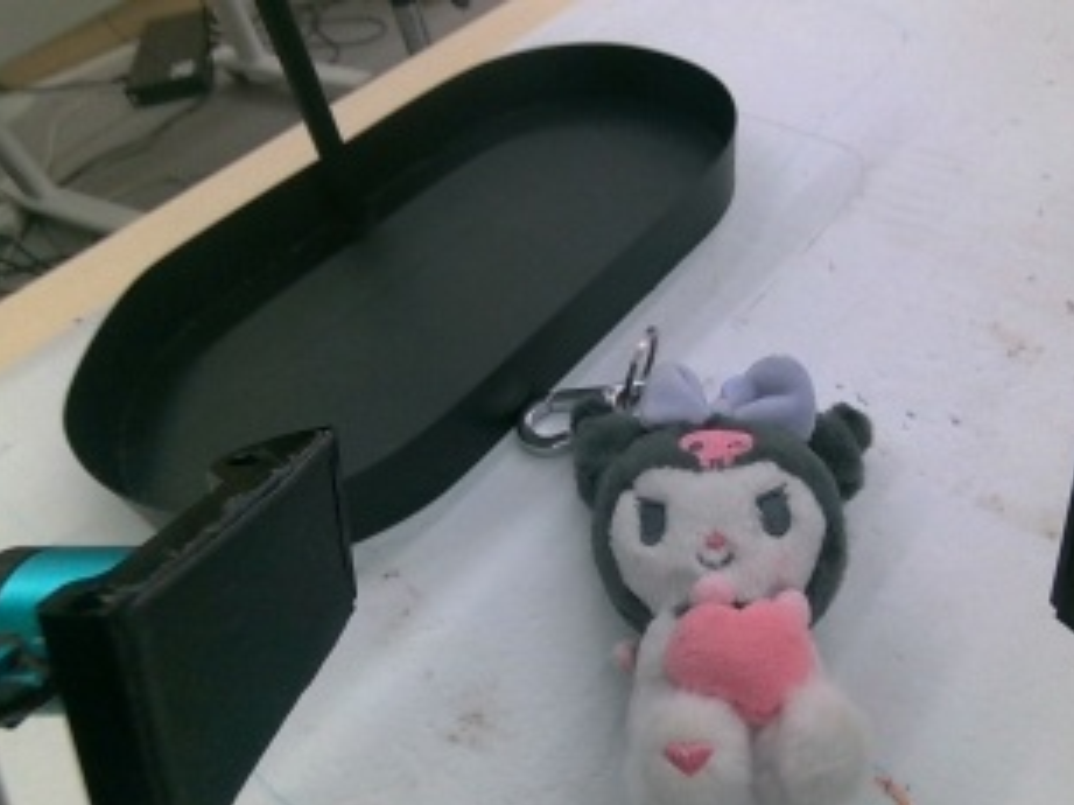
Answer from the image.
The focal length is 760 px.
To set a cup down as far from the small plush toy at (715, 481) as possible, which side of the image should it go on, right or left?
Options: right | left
left
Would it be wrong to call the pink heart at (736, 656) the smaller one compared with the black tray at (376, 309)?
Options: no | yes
no
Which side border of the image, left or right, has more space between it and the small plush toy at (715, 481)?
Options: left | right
left
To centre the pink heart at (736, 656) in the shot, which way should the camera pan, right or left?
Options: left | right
right
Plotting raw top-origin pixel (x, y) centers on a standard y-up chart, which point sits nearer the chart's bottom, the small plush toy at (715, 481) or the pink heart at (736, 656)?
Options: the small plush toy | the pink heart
the small plush toy
